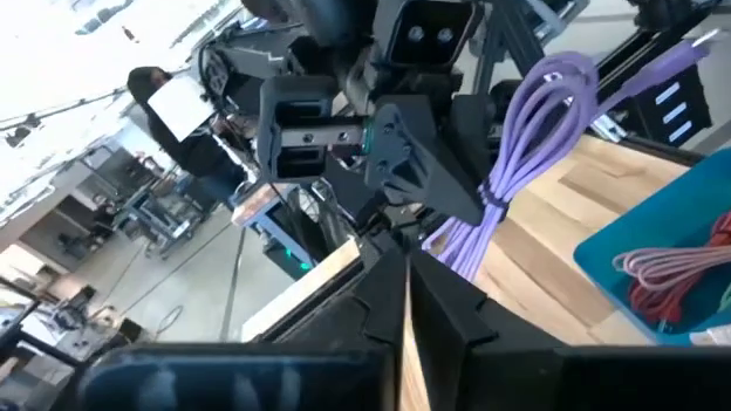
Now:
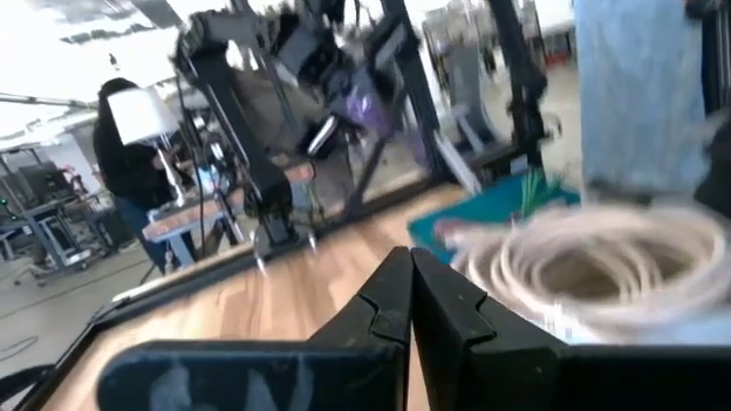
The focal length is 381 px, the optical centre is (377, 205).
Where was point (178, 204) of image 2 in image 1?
[250, 181]
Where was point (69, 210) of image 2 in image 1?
[156, 190]
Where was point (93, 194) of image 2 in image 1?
[169, 171]
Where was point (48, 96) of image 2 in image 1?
[94, 94]
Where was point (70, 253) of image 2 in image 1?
[174, 227]
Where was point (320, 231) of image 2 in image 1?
[429, 226]
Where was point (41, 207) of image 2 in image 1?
[135, 196]
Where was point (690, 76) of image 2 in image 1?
out of view
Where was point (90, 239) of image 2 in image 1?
[183, 209]
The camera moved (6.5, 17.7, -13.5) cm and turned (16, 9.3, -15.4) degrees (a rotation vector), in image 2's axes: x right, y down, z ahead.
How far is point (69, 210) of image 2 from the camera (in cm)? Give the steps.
Same point in image 1: (156, 190)
Lens distortion: small
Without the rotation = (156, 190) rotated by (-16, -9.3, 15.4) degrees = (62, 226)
Parallax in y = 226 - 210 = 16 px
Pixels from centre = 226 - 205 = 21 px
Depth = (focal length * move down - pixels from centre * move ahead) / parallax = (381 * 17.7 - 21 * (-13.5)) / 16 = (6743.7 - (-283.5)) / 16 = 7027.2 / 16 = 439.2 cm
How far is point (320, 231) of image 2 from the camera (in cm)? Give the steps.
Same point in image 1: (429, 226)
Lens distortion: small
Without the rotation = (429, 226) rotated by (-16, -9.3, 15.4) degrees = (346, 341)
Parallax in y = 341 - 231 = 110 px
Pixels from centre = 341 - 205 = 136 px
Depth = (focal length * move down - pixels from centre * move ahead) / parallax = (381 * 17.7 - 136 * (-13.5)) / 110 = (6743.7 - (-1836)) / 110 = 8579.7 / 110 = 78.0 cm
